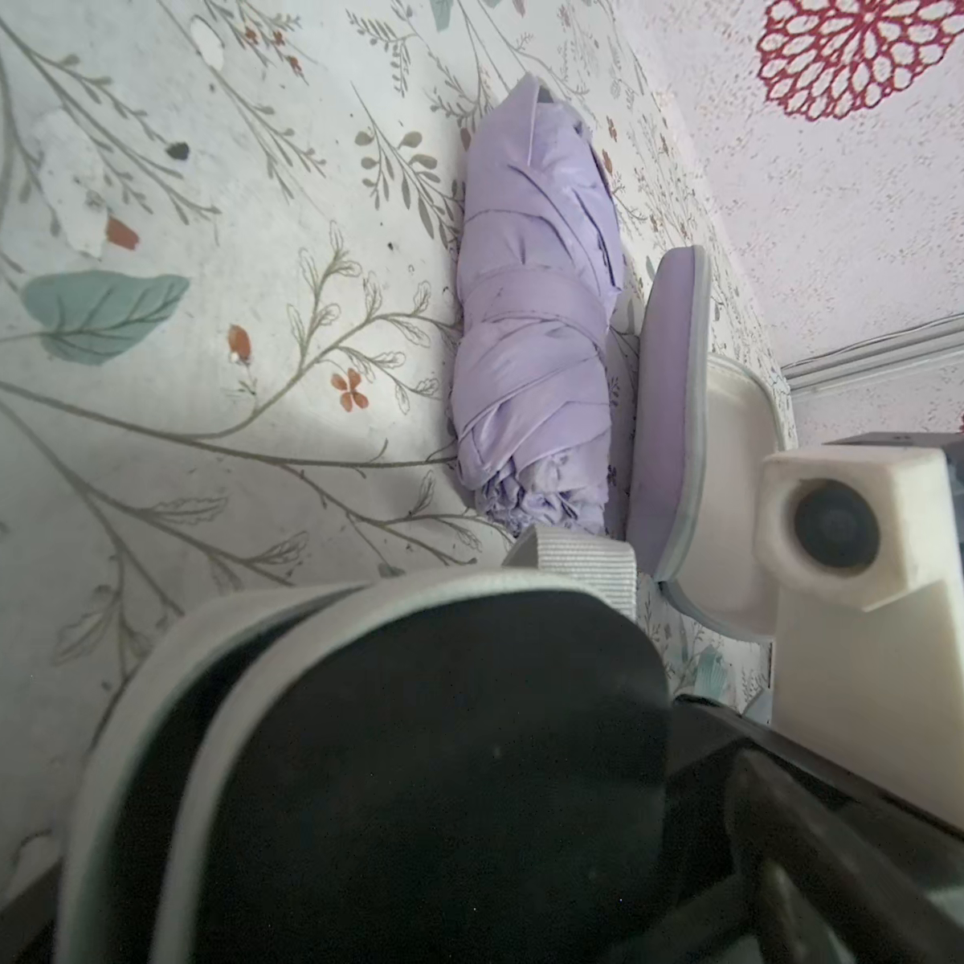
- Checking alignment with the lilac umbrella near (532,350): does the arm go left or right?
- right
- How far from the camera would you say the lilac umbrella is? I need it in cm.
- ~16.3 cm
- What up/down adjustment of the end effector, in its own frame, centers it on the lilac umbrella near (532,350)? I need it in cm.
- up by 4.7 cm
